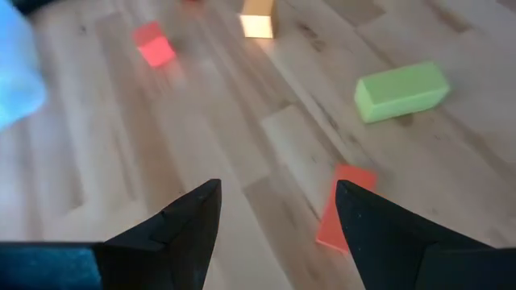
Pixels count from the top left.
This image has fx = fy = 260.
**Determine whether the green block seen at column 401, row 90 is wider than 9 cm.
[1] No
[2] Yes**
1

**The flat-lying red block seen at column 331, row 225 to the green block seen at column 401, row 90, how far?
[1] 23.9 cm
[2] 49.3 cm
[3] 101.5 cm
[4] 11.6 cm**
4

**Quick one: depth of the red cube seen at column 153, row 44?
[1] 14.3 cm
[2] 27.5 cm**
2

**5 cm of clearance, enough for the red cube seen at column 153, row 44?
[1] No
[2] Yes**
2

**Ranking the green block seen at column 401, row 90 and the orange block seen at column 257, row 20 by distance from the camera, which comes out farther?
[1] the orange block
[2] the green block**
1

